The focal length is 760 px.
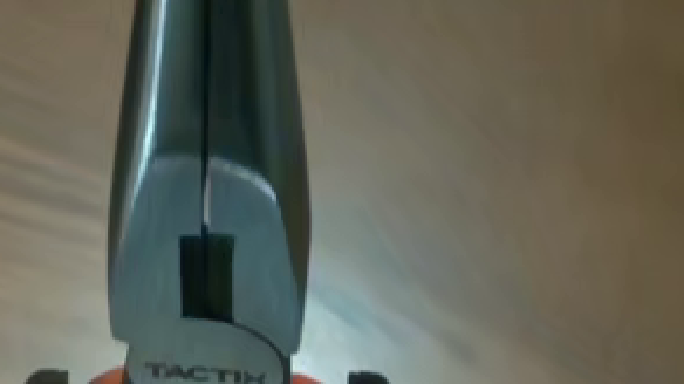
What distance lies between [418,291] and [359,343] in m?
0.030

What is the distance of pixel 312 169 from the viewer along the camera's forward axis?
10.51 inches

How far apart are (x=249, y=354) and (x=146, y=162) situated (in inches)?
0.87

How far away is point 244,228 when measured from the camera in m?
0.075

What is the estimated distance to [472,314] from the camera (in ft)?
1.008

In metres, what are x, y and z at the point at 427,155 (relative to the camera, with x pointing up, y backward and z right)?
(0.013, -0.278, 0.029)

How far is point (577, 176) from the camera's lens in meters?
0.298

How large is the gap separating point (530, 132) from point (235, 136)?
22.7 centimetres

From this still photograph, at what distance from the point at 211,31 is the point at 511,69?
220 mm

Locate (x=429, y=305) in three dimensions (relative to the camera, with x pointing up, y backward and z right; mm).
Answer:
(-42, -301, 31)

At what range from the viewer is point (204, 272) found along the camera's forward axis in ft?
0.249

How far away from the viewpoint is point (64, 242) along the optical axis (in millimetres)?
251

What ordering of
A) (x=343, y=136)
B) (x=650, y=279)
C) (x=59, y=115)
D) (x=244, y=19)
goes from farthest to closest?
(x=650, y=279) > (x=343, y=136) > (x=59, y=115) > (x=244, y=19)

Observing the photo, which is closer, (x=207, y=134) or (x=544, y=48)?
(x=207, y=134)

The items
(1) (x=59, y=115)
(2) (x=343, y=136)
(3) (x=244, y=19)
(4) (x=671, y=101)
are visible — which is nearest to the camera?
(3) (x=244, y=19)

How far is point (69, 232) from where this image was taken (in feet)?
0.822

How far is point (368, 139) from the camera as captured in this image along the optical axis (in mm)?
269

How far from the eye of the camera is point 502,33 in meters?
0.269

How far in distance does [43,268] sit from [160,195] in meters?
0.200

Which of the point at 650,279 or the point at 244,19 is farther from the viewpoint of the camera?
the point at 650,279

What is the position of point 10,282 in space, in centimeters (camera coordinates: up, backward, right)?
(-3.2, -25.1, -11.5)

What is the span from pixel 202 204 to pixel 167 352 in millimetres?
16

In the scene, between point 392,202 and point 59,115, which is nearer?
point 59,115
